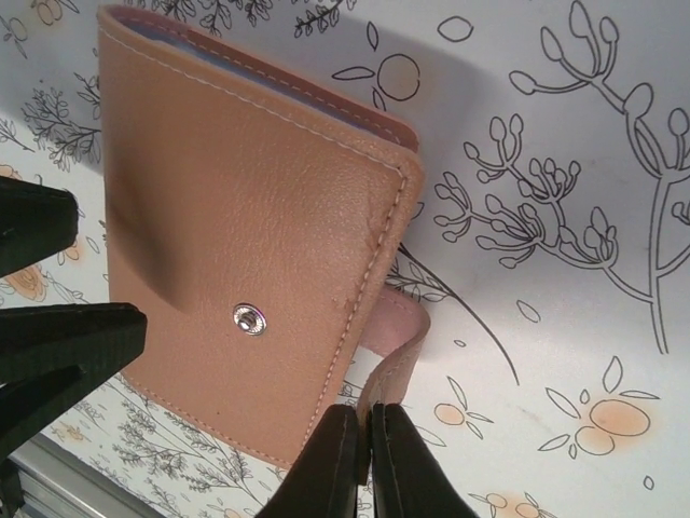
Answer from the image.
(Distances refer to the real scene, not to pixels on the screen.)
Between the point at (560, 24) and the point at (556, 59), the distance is 0.2 inches.
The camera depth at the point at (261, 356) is 4.5 inches.
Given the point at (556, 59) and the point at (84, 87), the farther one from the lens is the point at (84, 87).
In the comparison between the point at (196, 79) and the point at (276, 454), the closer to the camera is the point at (196, 79).
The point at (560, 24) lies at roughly 3.0 inches from the camera.
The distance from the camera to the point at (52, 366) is 3.6 inches.
